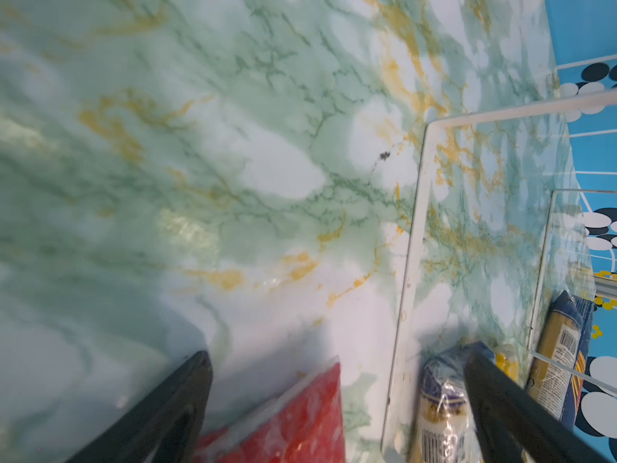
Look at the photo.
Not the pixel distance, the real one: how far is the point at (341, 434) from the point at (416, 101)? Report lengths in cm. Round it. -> Approximately 16 cm.
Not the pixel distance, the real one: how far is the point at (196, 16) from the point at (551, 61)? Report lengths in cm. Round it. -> Approximately 36 cm.
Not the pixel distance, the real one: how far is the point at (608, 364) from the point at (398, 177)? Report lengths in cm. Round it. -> Approximately 83 cm.
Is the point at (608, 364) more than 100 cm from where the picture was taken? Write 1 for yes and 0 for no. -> 0
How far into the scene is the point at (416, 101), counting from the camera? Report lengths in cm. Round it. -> It's 14 cm away.
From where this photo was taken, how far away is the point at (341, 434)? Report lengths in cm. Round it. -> Around 12 cm.
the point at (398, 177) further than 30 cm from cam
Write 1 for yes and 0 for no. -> 0
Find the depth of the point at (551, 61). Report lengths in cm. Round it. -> Approximately 25 cm.
